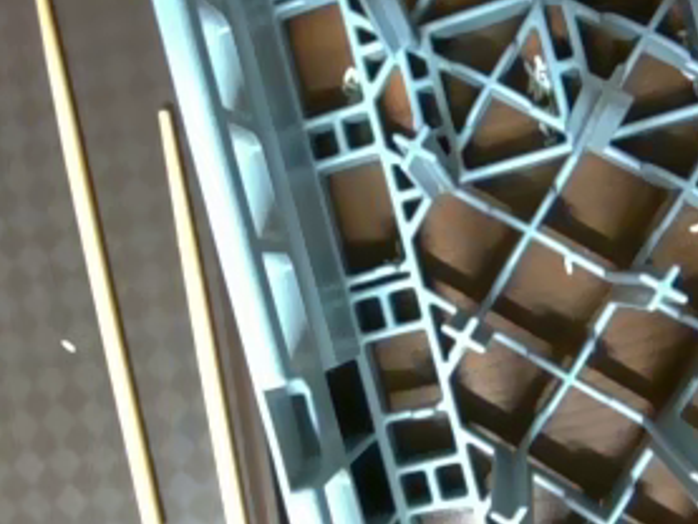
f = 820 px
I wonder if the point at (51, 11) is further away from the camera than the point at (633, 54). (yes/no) yes
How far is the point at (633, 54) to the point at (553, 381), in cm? Somewhere around 11.8 cm.
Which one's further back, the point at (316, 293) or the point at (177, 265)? I think the point at (177, 265).
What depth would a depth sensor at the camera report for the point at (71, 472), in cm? The point at (71, 472) sits about 34.2 cm away.
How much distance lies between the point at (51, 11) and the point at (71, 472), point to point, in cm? I get 19.5 cm.
